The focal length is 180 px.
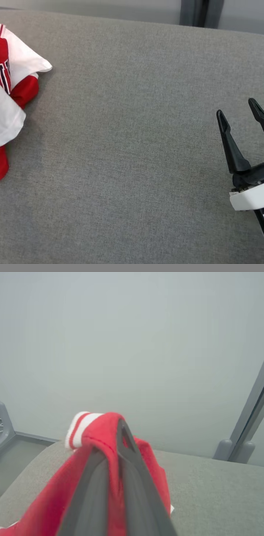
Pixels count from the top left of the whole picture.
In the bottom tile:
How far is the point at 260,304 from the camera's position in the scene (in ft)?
1.343

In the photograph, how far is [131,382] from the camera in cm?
55.7

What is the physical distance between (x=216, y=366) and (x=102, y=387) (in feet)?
1.104

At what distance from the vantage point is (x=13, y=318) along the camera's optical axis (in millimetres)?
494

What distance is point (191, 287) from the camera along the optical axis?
40.9cm

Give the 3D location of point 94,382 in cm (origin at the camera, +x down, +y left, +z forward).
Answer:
(-6.9, 12.1, 57.6)

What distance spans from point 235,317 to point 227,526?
426 mm

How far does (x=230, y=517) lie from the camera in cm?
27.2

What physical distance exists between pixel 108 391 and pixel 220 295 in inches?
15.25

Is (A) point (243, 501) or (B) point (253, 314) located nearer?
(A) point (243, 501)

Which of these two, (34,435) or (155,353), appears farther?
(34,435)

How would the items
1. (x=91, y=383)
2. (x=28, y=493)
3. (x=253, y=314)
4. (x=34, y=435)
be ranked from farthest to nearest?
(x=34, y=435) > (x=91, y=383) > (x=253, y=314) > (x=28, y=493)

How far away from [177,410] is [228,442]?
0.200 metres

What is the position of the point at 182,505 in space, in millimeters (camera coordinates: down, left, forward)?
(156, -76, 283)

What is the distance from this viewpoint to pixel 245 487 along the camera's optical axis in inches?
12.81

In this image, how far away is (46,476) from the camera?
320 mm

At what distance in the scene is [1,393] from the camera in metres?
0.658
